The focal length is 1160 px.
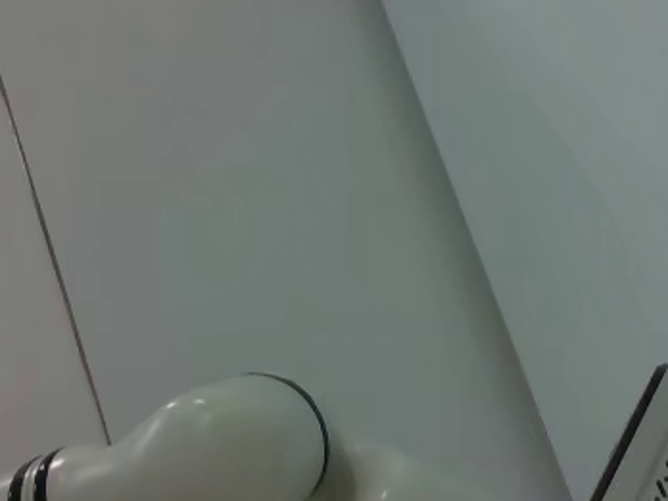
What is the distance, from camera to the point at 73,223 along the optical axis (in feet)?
3.451

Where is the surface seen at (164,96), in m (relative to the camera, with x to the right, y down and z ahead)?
(-0.157, -0.142, 1.104)

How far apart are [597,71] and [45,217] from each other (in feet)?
1.615

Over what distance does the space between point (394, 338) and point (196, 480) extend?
634 mm

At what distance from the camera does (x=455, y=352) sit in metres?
1.123

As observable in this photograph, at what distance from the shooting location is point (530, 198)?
3.462 ft

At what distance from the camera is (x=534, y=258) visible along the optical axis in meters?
1.062

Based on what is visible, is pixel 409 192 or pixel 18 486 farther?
pixel 409 192

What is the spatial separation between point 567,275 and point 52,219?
0.456m

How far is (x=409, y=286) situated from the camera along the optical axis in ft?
3.699

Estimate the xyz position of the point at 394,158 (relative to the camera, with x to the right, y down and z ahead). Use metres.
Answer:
(0.060, -0.092, 1.159)

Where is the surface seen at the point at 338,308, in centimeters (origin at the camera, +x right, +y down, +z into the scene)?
(0.4, 5.5, 110.3)

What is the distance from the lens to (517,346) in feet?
3.654

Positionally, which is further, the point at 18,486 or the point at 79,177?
the point at 79,177

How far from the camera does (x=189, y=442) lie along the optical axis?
1.606ft

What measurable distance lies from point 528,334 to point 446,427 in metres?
0.119

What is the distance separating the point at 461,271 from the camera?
45.08 inches

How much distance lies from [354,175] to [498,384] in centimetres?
24.9

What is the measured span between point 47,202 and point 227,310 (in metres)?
0.182

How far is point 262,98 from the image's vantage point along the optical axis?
1.133 meters

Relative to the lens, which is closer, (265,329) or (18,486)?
(18,486)
